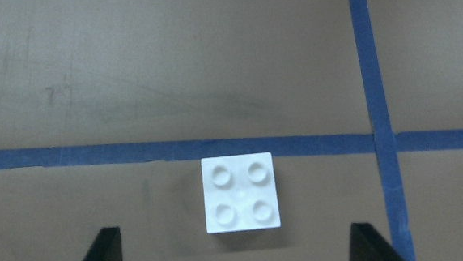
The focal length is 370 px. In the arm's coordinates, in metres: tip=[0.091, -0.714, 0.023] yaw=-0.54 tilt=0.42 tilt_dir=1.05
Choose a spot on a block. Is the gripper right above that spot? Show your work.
Block: pixel (240, 191)
Spot straight below the gripper: (232, 236)
Offset right in the picture ≈ 0.004 m
Offset up in the picture ≈ 0.019 m
Picture right, in the arm's axes = (cos(yaw), sin(yaw)) = (cos(-0.54), sin(-0.54)) = (0.858, -0.514)
Picture up, in the arm's axes = (-sin(yaw), cos(yaw)) = (0.514, 0.858)
Move = offset right × picture right + offset up × picture up = 0.004 × (0.858, -0.514) + 0.019 × (0.514, 0.858) = (0.013, 0.014) m
New position = tip + move = (0.091, -0.714) + (0.013, 0.014) = (0.104, -0.700) m
Length of the move = √(0.013² + 0.014²) = 0.019 m
Lined up (within 0.02 m)? 0.019 < 0.02, so yes
